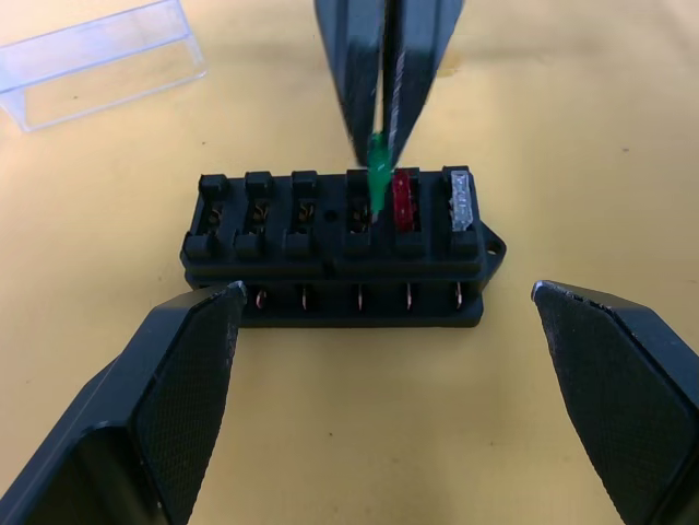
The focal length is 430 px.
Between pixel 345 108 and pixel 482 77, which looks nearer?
pixel 345 108

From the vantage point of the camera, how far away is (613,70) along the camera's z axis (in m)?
0.192

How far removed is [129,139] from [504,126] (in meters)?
0.164

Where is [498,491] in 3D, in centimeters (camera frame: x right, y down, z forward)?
(3.8, 6.0, 11.1)

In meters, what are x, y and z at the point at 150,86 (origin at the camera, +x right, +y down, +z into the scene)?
(-0.098, -0.085, 0.208)

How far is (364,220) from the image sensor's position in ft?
0.433

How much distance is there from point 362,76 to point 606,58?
0.167 meters

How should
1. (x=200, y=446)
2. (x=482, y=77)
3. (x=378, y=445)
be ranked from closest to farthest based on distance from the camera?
(x=200, y=446) < (x=378, y=445) < (x=482, y=77)

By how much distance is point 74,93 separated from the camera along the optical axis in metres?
0.210

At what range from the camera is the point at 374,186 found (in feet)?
0.398

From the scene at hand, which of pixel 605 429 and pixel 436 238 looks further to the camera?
pixel 436 238

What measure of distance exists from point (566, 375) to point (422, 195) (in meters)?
0.067

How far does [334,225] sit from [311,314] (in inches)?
1.14

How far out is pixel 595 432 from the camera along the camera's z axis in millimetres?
79

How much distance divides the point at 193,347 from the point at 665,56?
0.237 m

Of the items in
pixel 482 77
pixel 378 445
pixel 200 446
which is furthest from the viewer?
pixel 482 77

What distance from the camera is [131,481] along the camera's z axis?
5.8 cm

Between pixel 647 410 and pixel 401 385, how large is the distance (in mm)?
73

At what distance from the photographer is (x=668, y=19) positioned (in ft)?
0.684

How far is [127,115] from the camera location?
20.0 cm

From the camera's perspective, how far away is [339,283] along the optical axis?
0.131 metres

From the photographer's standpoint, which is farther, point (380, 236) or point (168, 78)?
point (168, 78)

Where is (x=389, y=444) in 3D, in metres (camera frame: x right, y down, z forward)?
(0.011, 0.051, 0.120)
